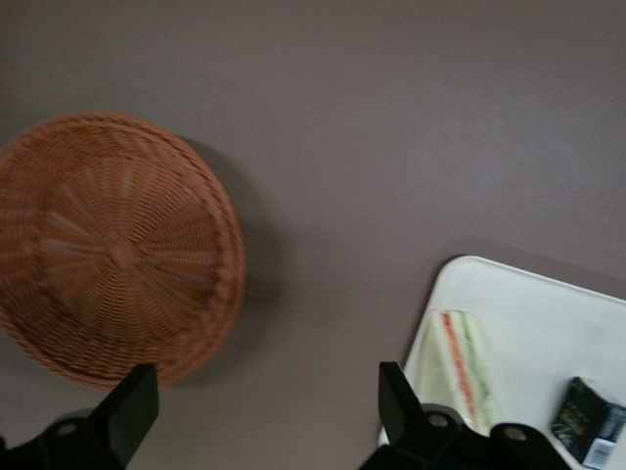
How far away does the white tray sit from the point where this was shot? 41.4 centimeters.
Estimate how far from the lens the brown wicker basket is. 42.9 centimeters.
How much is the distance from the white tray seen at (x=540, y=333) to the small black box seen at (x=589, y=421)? 9.3 centimeters.
